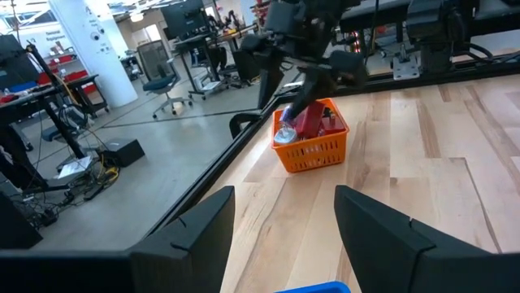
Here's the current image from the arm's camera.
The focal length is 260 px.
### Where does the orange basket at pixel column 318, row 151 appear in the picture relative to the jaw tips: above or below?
above

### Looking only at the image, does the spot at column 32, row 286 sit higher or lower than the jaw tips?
lower

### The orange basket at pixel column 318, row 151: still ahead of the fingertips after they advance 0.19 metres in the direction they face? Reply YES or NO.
YES

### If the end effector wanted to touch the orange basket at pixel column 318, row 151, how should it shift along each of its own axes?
right: 0.071 metres, down: 0.080 metres, forward: 0.265 metres

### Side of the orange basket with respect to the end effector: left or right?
right

